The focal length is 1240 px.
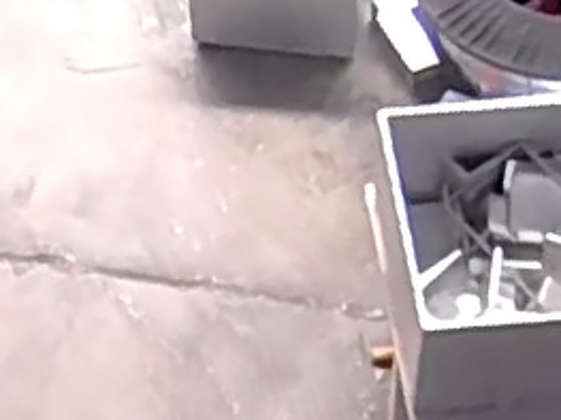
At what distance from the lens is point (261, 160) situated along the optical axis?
3.393 ft

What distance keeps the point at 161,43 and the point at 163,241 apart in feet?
0.783

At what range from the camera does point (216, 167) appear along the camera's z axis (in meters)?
1.024

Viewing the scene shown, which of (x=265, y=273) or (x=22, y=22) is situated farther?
(x=22, y=22)

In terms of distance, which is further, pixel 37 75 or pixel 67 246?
pixel 37 75

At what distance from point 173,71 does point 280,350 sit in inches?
12.25

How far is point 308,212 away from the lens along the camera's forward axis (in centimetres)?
100.2

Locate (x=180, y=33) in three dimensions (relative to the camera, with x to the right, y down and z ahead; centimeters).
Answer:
(-9.3, -16.4, 113.5)

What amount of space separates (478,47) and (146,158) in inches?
11.35

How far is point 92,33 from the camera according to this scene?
1.137m

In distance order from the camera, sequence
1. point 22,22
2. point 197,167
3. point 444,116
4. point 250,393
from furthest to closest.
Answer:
point 22,22, point 197,167, point 250,393, point 444,116

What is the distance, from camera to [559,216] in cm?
74.1

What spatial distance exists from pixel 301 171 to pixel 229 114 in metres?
0.092

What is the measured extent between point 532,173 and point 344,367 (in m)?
0.228

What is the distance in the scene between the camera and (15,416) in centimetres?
86.4

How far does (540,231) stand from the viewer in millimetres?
743

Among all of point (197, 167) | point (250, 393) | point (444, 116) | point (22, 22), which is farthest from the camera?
point (22, 22)

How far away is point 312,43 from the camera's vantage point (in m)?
1.091

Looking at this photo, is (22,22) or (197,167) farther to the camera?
(22,22)

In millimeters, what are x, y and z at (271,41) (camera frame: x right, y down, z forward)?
(-8, -150, 1096)

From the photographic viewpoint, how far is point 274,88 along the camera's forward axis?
42.86 inches

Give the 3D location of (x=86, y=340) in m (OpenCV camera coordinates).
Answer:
(-0.143, 0.096, 0.912)

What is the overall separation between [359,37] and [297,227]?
0.200m
